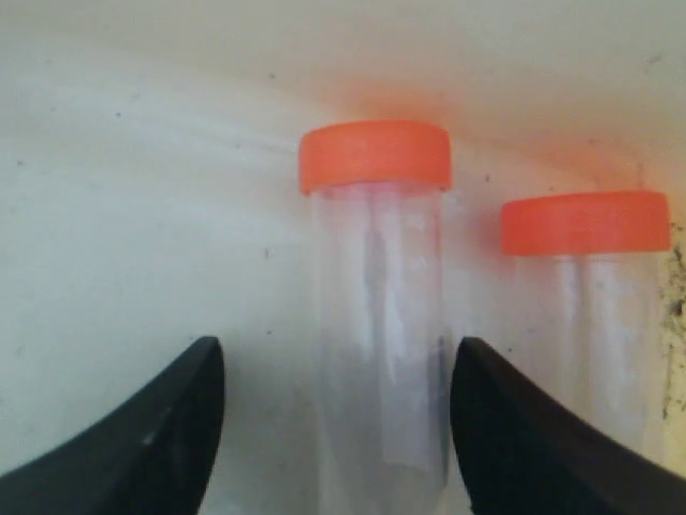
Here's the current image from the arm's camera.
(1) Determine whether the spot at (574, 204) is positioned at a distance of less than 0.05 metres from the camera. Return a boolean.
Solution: False
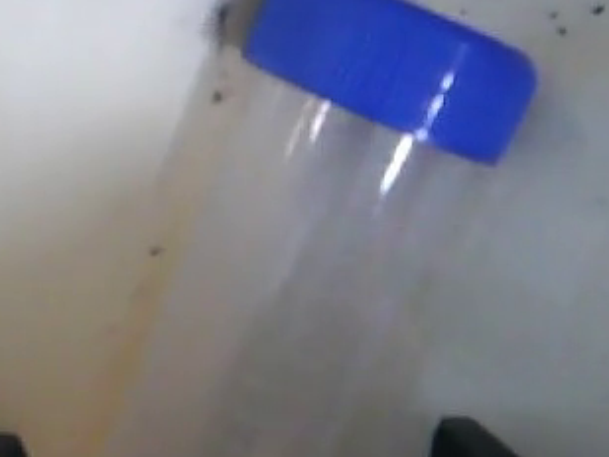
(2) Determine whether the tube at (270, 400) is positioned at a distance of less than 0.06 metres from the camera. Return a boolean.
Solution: False
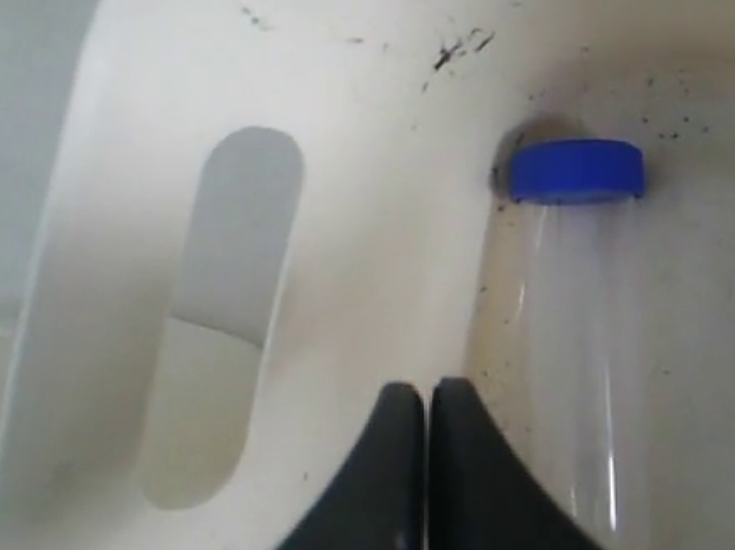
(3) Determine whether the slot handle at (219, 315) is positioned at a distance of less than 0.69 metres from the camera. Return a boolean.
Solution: True
